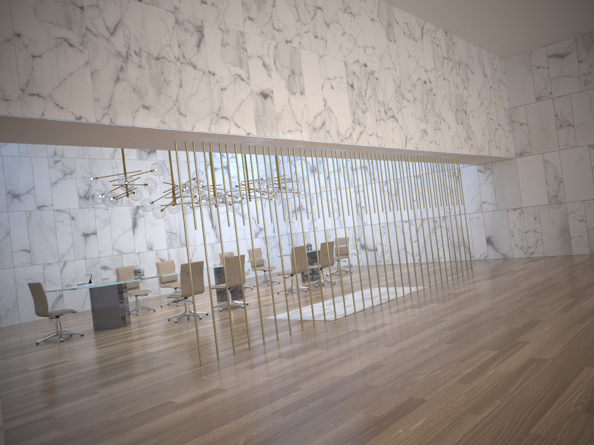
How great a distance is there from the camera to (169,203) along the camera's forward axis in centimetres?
1100

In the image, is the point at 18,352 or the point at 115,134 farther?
the point at 18,352

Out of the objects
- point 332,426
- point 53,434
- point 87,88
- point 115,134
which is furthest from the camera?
point 115,134

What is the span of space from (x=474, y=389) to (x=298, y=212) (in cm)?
1405

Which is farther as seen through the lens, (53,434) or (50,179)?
(50,179)

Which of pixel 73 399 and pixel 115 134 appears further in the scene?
pixel 115 134

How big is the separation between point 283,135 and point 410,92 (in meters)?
3.59

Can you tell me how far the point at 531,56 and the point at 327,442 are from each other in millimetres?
12041

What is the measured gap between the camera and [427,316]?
679cm

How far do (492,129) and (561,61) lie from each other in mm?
2343

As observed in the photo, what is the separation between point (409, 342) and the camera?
5.52m

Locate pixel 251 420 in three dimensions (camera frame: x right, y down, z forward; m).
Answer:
(-0.33, 1.43, 3.72)

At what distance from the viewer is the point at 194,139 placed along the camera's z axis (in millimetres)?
5861

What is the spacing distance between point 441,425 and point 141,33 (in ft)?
14.3

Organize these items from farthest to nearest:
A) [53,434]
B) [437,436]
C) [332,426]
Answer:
[53,434], [332,426], [437,436]

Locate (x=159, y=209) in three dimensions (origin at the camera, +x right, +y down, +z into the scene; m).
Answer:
(-2.90, -0.27, 10.83)

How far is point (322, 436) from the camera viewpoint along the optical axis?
10.8 feet

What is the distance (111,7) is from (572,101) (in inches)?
426

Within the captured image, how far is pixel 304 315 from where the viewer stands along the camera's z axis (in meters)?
7.93

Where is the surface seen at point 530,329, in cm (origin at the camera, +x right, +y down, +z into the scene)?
(246, 113, 542)

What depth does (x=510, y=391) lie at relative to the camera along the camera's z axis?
369cm

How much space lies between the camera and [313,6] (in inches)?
283

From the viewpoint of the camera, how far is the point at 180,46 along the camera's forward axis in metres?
5.39
